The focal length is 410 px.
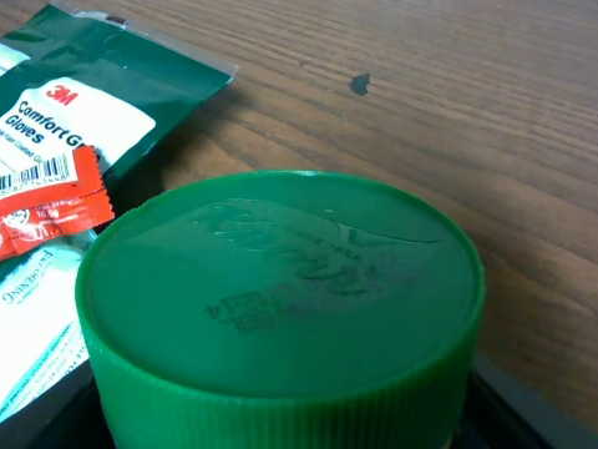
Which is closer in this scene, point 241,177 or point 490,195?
point 241,177

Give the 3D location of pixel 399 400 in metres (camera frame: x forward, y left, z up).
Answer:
(0.053, -0.013, -0.023)

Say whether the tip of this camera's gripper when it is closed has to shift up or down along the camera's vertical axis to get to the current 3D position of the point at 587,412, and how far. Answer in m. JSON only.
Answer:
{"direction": "down", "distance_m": 0.029}

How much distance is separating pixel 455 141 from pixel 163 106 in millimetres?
134

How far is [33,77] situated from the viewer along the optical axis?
0.169m

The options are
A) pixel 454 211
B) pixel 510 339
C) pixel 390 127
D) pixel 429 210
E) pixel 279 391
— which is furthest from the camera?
pixel 390 127

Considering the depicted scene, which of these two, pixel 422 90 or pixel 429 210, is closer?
pixel 429 210

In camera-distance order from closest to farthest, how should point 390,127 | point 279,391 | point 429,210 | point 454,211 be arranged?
point 279,391, point 429,210, point 454,211, point 390,127

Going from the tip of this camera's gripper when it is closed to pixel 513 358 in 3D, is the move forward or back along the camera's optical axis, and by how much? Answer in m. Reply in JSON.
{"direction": "forward", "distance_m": 0.054}

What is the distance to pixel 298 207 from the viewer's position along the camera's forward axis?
0.082 m

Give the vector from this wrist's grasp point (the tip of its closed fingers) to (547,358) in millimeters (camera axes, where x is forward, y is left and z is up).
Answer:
(55, -95, -14)

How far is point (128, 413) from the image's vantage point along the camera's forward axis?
57 millimetres

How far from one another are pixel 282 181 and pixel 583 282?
0.464ft

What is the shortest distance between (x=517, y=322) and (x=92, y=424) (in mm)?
147

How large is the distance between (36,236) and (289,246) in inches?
3.77

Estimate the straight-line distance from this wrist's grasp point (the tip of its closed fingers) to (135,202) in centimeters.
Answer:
10.6

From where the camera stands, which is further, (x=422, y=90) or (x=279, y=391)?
(x=422, y=90)

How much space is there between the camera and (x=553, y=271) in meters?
0.167

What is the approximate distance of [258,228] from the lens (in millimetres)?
77

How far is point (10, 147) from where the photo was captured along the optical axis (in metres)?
0.145

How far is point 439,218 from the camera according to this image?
0.079 meters

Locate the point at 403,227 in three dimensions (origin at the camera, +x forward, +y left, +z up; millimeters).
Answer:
(77, -19, -1)

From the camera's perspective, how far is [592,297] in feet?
0.532

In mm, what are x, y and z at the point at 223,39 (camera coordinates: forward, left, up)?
(222, 42, 103)

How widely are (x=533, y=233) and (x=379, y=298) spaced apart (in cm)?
14.0

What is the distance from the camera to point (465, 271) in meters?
0.068
